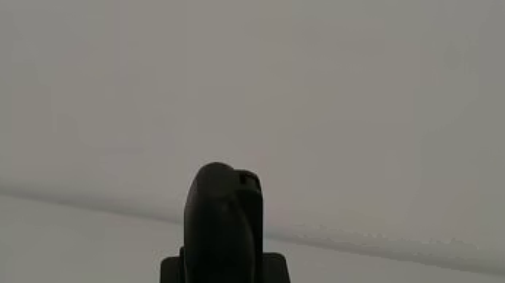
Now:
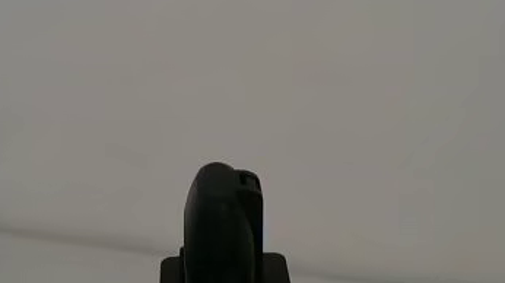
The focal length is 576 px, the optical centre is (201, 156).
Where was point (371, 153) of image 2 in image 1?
[366, 121]
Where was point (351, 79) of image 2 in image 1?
[349, 43]
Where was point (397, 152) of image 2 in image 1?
[393, 120]
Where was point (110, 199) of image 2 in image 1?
[94, 160]
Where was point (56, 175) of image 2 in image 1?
[38, 134]
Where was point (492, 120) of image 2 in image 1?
[492, 90]
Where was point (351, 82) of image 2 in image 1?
[349, 46]
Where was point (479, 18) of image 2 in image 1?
out of view
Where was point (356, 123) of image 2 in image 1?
[353, 89]
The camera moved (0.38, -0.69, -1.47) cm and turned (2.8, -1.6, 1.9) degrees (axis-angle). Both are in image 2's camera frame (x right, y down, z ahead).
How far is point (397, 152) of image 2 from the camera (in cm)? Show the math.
Match in image 1: (393, 120)
Lens distortion: small
With the camera's turn undone = (393, 120) rotated by (-2.8, 1.6, -1.9) degrees = (410, 141)
Disparity in x = 410 − 397 = 13 px
Pixels from centre = 410 − 201 = 209 px
Depth = (focal length × move right − pixels from centre × move ahead) ÷ disparity = (576 × 0.38 − 209 × (-1.47)) ÷ 13 = (218.88 − (-307.23)) ÷ 13 = 526.11 ÷ 13 = 40.5 cm
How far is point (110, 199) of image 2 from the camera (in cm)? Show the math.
Match in image 1: (94, 160)
Lens distortion: small
With the camera's turn undone = (94, 160) rotated by (-2.8, 1.6, -1.9) degrees = (111, 191)
Disparity in y = 191 − 199 = -8 px, too small to triangulate
Depth by eye ≈ 46.8 cm
